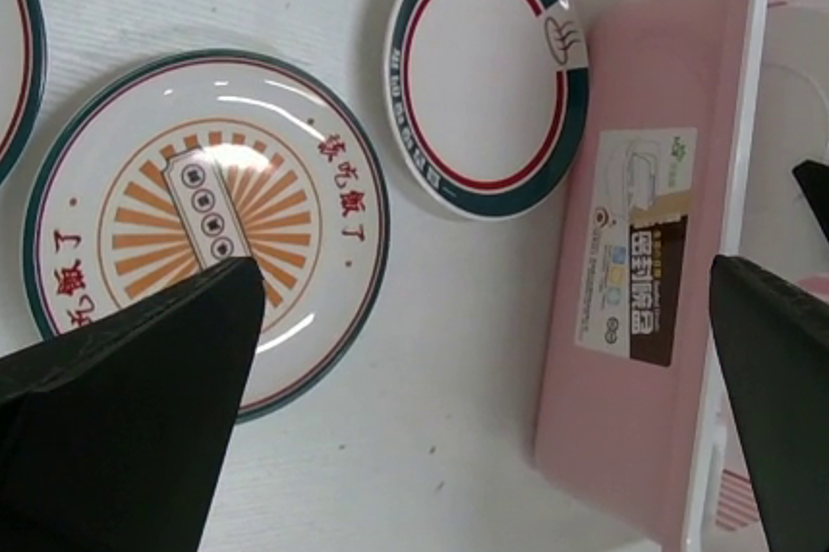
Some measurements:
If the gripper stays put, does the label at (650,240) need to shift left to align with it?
yes
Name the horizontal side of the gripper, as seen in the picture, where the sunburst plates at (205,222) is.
left
